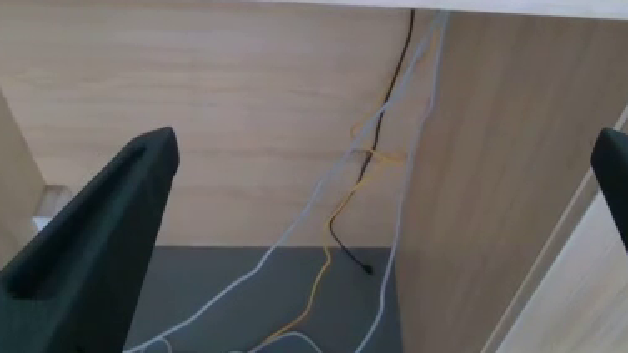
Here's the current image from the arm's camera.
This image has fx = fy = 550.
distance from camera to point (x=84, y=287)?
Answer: Close to 3.5 in.
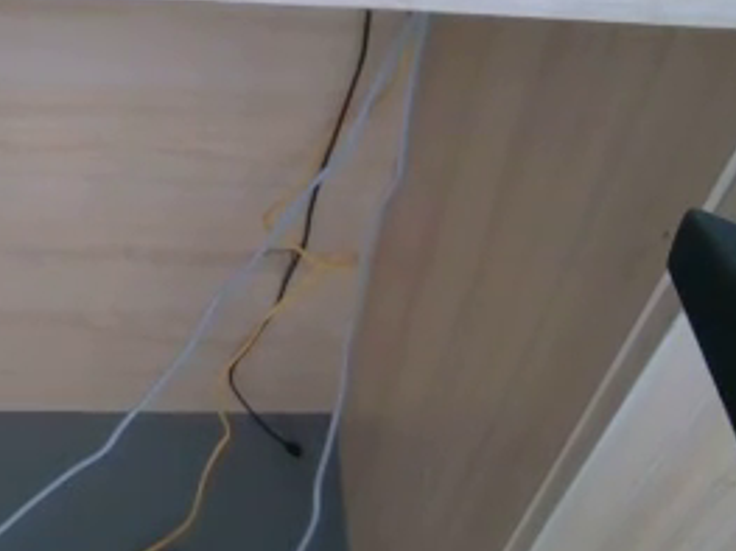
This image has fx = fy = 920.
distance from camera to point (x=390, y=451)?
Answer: Close to 39.0 in.
